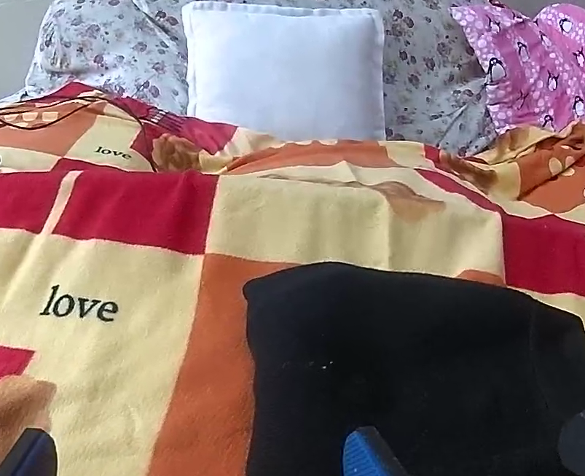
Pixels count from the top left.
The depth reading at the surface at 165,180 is 13.3 inches.
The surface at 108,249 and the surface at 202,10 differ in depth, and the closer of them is the surface at 108,249.
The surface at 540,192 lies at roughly 27.3 inches from the camera.
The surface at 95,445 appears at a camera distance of 7.2 inches.
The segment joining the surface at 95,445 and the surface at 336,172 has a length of 17.0 inches.
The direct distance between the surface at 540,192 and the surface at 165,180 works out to 25.2 inches.
